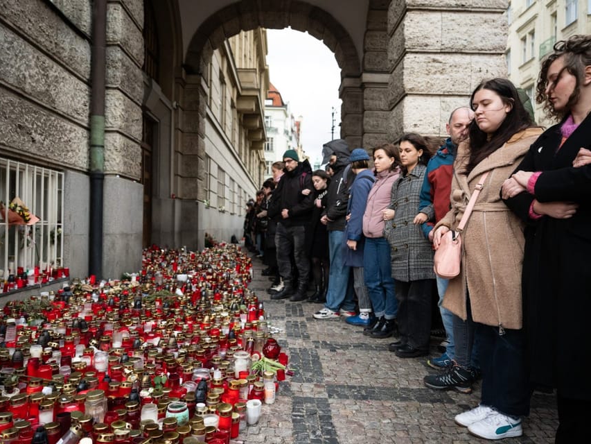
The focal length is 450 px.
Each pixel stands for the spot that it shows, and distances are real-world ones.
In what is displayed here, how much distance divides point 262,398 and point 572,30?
25806mm

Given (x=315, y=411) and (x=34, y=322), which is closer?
(x=315, y=411)

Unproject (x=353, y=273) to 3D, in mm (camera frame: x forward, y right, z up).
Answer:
(5704, 734, -658)

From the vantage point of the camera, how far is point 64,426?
2114mm

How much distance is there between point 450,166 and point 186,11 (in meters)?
10.3

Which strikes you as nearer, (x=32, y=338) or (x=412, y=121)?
(x=32, y=338)

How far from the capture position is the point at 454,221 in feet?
9.55

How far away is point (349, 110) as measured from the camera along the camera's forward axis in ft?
37.1

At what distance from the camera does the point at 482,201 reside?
2.66 metres

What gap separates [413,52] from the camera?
555 centimetres

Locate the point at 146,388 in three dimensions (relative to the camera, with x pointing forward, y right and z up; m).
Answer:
(2.60, -0.87, -0.96)

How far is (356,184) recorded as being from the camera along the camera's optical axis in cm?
514

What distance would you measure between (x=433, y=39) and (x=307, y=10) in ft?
23.5

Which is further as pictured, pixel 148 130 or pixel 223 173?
pixel 223 173

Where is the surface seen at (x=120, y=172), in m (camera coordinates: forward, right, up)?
(6.52, -2.54, 0.72)

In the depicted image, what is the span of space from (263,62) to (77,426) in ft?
117

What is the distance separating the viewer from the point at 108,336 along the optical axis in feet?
11.5

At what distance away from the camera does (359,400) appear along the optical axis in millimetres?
3014

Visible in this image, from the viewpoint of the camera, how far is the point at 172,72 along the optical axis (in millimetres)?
11286

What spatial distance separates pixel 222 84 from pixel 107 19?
12.3m

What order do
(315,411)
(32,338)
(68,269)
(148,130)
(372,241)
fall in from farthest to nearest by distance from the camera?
(148,130) → (68,269) → (372,241) → (32,338) → (315,411)

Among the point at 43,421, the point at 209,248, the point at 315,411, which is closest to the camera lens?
the point at 43,421

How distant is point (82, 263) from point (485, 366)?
5303mm
